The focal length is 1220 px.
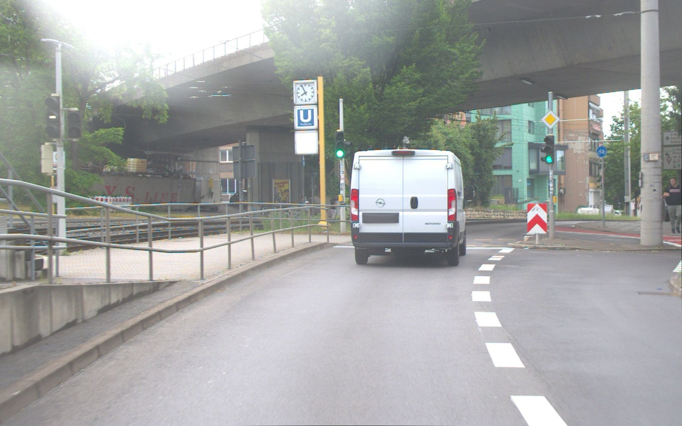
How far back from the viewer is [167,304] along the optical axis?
14464mm

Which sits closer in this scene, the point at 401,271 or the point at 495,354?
the point at 495,354

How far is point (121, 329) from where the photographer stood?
1192 centimetres

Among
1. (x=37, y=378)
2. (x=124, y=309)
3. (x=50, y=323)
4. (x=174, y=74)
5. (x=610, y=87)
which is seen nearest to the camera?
(x=37, y=378)

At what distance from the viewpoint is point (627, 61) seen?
48033mm

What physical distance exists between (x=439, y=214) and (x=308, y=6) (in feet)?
61.4

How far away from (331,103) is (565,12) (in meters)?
15.2

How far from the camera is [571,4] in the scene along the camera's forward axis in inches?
1874

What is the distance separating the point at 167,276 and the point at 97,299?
20.1ft

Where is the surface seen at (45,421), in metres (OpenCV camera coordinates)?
(-1.88, 1.35, 7.78)

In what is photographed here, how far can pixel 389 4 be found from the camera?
41.7 m

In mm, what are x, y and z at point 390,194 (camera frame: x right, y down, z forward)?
(957, -266, 22365)

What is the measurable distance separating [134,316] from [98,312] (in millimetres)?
631

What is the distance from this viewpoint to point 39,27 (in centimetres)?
6530

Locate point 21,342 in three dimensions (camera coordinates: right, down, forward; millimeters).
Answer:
(-2542, 1068, 9755)

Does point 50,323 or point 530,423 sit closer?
point 530,423

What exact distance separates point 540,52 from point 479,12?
25.9 ft

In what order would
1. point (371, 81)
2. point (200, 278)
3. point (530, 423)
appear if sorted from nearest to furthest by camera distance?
point (530, 423) < point (200, 278) < point (371, 81)

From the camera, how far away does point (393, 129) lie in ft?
134

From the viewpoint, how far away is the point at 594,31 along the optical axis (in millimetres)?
48049

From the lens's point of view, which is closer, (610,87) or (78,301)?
(78,301)

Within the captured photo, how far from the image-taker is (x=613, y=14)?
153 feet

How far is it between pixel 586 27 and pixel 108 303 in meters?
38.4
